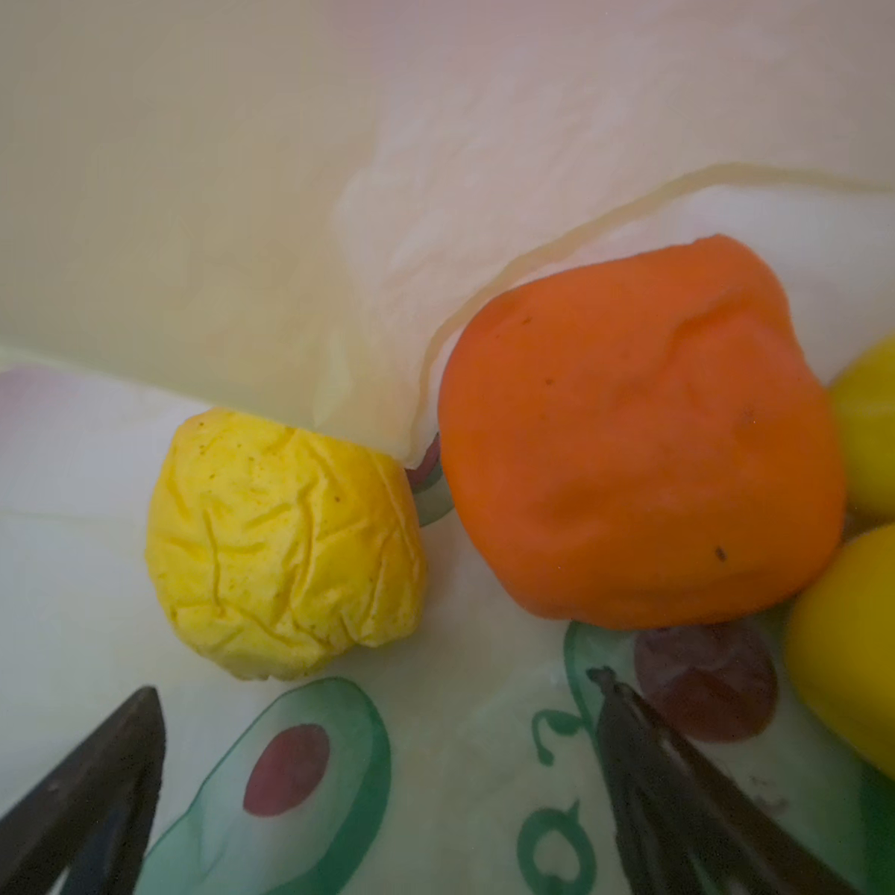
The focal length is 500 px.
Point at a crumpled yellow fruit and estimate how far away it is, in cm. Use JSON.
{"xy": [283, 543], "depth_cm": 10.7}
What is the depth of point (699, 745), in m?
0.102
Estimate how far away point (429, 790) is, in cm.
11.7
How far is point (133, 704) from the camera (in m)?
0.085
